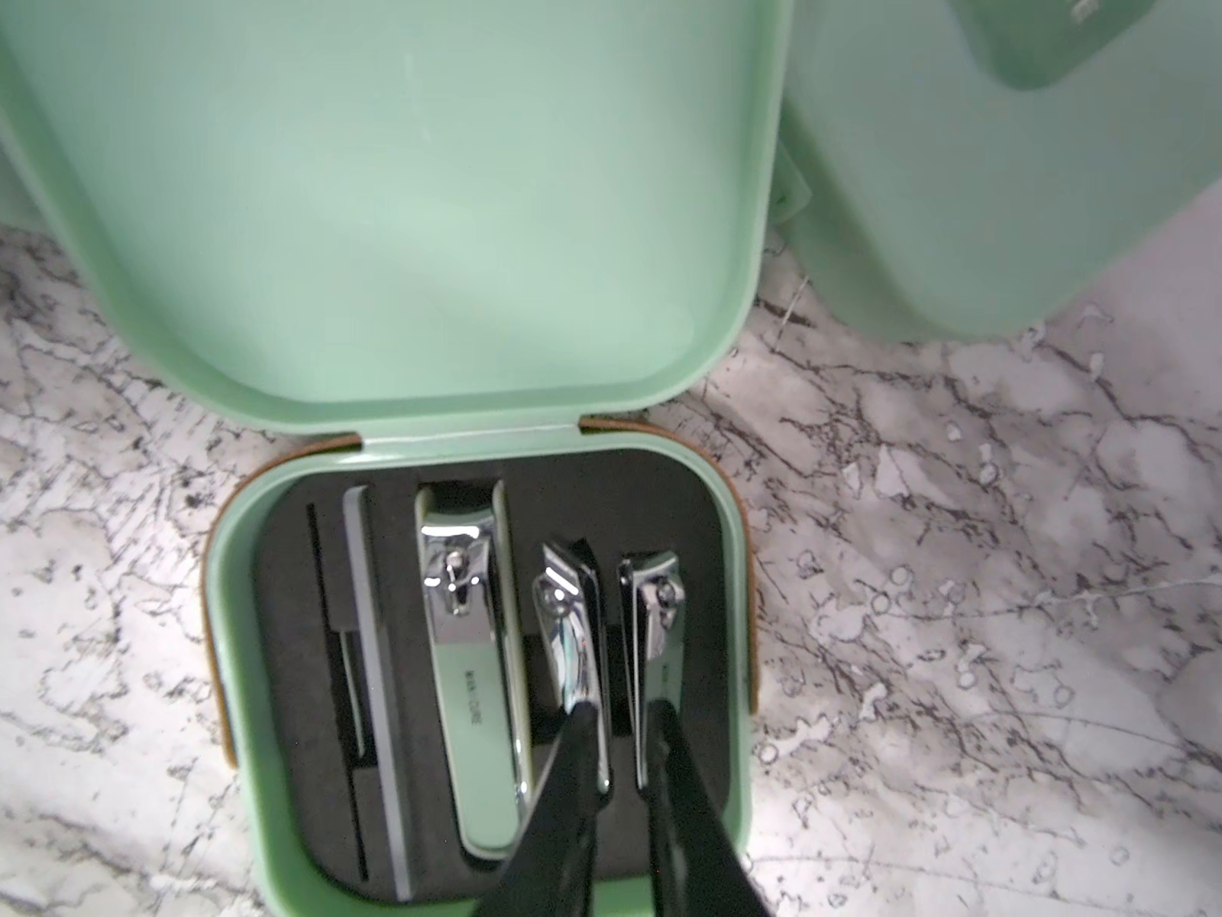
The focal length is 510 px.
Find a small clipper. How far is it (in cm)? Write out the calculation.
Location: (651, 578)
Opposite edges: (626, 672), (682, 668)
Size in the image = √((682 - 626)² + (672 - 668)²) = 56 px
True size ≈ 1.3 cm
Depth = focal length · true size / size in the image = 510 · 1.3 / 56 = 11.8 cm
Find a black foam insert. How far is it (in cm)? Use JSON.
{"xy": [625, 498], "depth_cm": 11.0}
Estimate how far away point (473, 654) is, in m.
0.110
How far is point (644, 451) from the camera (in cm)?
10.8
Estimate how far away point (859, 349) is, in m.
0.124
